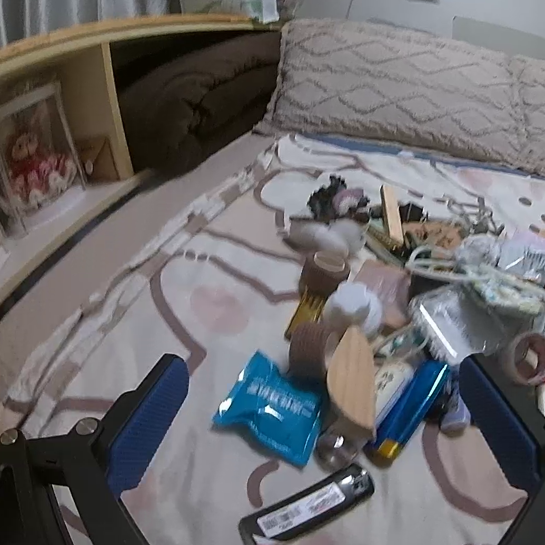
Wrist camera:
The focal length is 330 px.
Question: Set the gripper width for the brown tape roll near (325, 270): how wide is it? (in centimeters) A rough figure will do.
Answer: approx. 4 cm

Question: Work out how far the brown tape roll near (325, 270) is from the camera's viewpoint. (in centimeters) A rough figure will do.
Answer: approx. 28 cm

